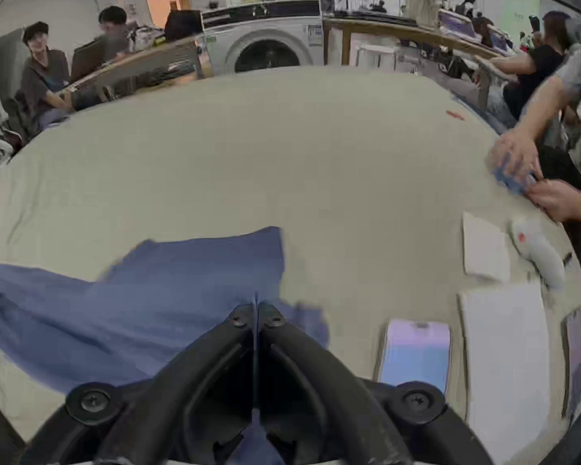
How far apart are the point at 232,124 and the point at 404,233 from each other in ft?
1.294

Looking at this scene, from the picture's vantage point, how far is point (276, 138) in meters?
0.396

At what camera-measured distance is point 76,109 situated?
1.017m

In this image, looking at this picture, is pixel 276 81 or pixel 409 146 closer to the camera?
pixel 409 146

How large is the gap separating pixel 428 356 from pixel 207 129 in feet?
1.725

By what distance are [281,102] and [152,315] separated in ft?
1.722

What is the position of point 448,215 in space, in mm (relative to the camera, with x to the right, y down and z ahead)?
(216, -16, 272)

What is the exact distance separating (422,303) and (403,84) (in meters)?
0.726

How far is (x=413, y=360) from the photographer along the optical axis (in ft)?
0.561

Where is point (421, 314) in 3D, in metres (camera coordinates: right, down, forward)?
(0.131, 0.082, 0.200)

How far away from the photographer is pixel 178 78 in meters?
1.323

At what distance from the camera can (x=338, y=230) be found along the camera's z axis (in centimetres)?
26.6

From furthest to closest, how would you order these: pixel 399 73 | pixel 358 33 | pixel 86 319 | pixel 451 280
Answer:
pixel 358 33
pixel 399 73
pixel 451 280
pixel 86 319

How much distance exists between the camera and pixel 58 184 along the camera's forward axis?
1.164 ft

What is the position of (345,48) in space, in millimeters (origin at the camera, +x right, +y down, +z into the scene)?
(324, -924, 924)

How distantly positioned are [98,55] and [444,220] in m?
1.780

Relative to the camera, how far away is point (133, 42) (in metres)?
0.765

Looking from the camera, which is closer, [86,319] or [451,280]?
[86,319]

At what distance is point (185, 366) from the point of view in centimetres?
6.5

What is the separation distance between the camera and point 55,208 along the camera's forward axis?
30.3 centimetres

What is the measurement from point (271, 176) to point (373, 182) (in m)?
0.149

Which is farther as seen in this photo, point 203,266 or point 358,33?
point 358,33

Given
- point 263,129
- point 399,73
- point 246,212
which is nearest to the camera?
point 246,212
